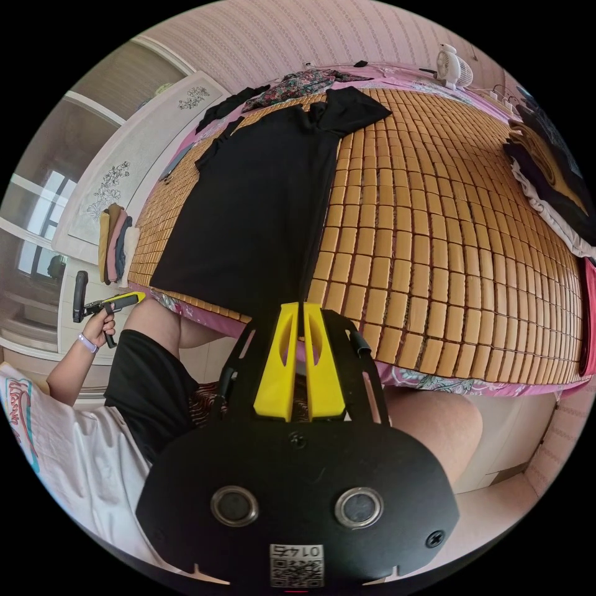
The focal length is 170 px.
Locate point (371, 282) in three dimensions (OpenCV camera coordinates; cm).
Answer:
(7.6, -2.4, 17.5)

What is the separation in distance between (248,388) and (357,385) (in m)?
0.044

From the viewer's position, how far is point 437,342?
0.141 m

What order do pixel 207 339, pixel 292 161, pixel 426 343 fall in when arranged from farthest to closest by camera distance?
pixel 207 339
pixel 292 161
pixel 426 343

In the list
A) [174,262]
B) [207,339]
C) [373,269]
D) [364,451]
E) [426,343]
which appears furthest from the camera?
[207,339]

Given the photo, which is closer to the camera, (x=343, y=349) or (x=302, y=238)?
(x=343, y=349)

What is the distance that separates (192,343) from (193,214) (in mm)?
372

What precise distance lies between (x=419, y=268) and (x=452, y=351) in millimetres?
93

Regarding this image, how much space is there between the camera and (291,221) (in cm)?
22.5

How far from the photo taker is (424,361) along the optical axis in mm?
144

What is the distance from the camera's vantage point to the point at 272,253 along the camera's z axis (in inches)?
8.85

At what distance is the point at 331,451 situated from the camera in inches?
1.59

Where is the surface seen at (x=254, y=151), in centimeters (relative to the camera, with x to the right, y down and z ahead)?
(-10.5, -35.6, 30.5)

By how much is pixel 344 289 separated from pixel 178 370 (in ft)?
1.203

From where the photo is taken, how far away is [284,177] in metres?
0.251

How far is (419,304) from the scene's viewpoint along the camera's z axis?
6.01 inches

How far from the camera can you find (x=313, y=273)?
202mm

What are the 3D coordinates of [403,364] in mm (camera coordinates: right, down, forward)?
(105, 61, 152)

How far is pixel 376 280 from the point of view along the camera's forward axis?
0.173 m

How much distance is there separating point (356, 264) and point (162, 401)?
1.240ft

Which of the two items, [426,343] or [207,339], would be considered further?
[207,339]

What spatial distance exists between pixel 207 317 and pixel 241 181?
275mm

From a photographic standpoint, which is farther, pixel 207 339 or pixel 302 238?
pixel 207 339
